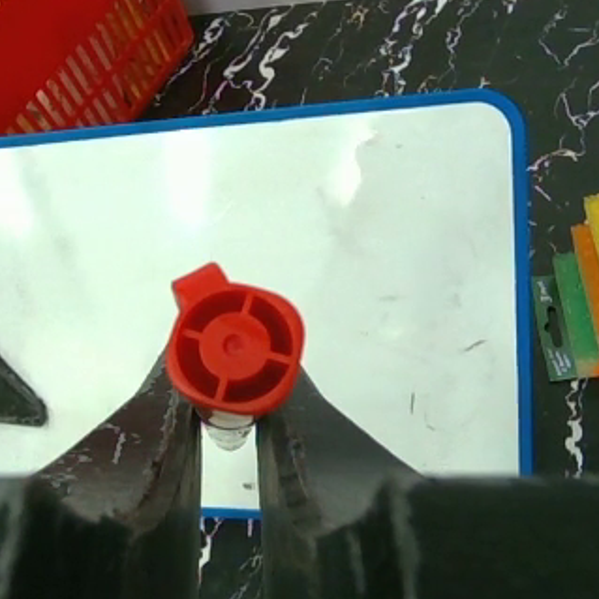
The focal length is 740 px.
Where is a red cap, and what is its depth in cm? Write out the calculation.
Pixel: (235, 348)
Endpoints: (173, 332), (301, 348)
Size in pixels = √((301 − 173)² + (348 − 332)²) = 129 px
Actual size ≈ 1.8 cm
Distance = focal length × actual size / size in pixels = 740 × 1.8 / 129 = 10.3 cm
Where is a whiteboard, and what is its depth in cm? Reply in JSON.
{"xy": [376, 211], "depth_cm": 32.8}
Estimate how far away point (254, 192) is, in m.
0.34
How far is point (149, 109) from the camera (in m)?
0.76
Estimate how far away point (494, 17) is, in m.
0.61
